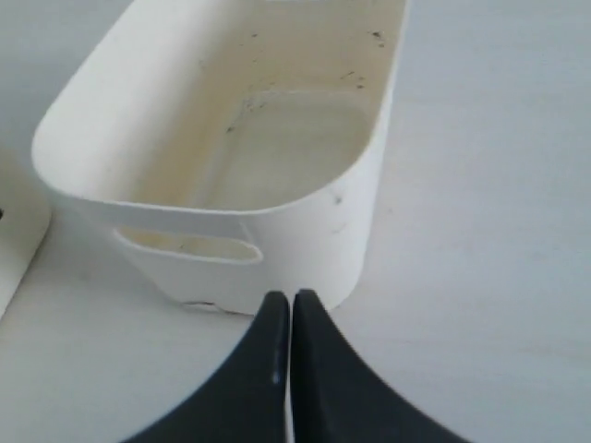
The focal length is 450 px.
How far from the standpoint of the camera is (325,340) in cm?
9.0

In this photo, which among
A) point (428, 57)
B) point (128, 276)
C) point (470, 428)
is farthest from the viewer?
point (428, 57)

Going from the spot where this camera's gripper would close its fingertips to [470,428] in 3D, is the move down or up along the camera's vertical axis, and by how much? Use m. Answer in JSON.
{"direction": "down", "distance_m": 0.094}

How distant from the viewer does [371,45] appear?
1.240ft

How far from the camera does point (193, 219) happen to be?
0.198 m

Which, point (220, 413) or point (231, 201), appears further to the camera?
point (231, 201)

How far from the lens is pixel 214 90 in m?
0.415

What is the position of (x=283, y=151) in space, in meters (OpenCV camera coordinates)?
(-0.009, -0.044, 0.400)

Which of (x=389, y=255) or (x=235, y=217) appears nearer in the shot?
(x=235, y=217)

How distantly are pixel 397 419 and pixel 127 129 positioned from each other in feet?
0.945

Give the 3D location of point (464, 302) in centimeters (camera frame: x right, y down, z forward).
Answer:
(11.2, 6.6, 29.8)

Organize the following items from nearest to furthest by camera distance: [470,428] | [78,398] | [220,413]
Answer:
[220,413] < [470,428] < [78,398]

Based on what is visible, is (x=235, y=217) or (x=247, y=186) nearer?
(x=235, y=217)

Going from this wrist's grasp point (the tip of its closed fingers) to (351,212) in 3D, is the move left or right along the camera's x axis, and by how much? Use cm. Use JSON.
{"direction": "right", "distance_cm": 2.9}

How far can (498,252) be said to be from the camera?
316 millimetres

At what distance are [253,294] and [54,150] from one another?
13.5cm

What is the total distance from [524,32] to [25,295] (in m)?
0.504

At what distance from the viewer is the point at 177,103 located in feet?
1.196

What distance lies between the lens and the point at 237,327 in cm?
31.1

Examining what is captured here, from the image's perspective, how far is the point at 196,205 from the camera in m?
0.378

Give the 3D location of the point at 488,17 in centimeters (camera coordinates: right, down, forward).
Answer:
(20.1, -19.0, 47.5)

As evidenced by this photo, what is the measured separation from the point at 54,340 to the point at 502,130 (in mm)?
383

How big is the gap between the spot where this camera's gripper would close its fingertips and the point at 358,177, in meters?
0.099

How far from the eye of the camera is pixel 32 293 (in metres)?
0.354

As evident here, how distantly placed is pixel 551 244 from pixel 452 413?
13.6 centimetres

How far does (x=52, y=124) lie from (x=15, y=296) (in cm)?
17.9

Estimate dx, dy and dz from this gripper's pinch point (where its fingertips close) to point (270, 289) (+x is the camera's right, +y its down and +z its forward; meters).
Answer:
(-0.013, 0.018, 0.139)
